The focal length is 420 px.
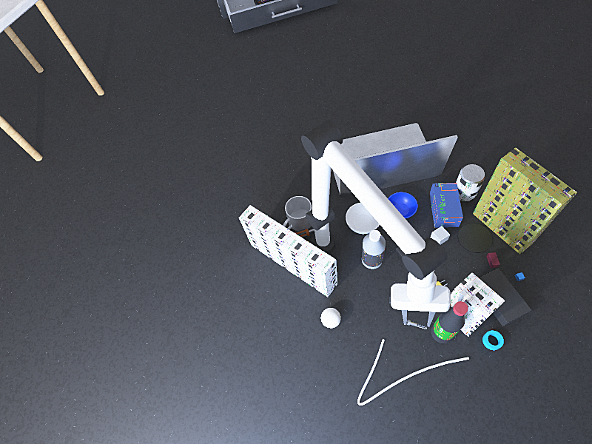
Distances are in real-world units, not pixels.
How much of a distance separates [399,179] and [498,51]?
30.15 inches

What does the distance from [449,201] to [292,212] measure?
500mm

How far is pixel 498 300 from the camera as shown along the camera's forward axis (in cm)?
101.8

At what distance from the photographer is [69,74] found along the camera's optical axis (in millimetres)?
1893

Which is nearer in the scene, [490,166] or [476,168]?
[476,168]

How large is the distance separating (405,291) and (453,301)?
239 mm

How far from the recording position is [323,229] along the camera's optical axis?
120.8 cm

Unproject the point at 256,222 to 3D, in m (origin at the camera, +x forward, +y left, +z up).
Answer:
(1.197, 0.113, -0.001)

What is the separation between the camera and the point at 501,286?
1.182 m

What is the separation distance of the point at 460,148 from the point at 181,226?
100.6 cm

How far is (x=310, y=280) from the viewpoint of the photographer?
1243mm

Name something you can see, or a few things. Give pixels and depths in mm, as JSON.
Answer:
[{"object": "laptop", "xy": [397, 160], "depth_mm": 1272}, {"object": "box", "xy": [522, 200], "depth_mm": 1118}]

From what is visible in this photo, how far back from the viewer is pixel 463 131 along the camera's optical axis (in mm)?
1504

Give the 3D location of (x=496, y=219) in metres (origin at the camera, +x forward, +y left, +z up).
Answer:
(1.256, -0.600, 0.008)

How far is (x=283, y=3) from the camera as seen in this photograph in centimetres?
182.6

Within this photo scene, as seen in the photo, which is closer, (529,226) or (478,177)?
(529,226)

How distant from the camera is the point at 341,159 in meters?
0.821

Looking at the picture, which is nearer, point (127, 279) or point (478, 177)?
point (478, 177)
